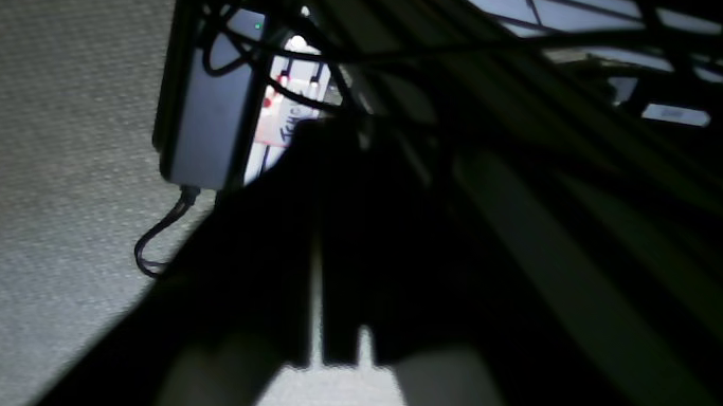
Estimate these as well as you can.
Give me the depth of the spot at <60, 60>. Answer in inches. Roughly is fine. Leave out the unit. 23
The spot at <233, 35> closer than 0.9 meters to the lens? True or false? True.
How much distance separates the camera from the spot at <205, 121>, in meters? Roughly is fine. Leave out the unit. 0.57
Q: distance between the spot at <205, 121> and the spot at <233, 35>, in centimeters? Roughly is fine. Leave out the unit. 9
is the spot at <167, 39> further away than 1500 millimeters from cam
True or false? False.
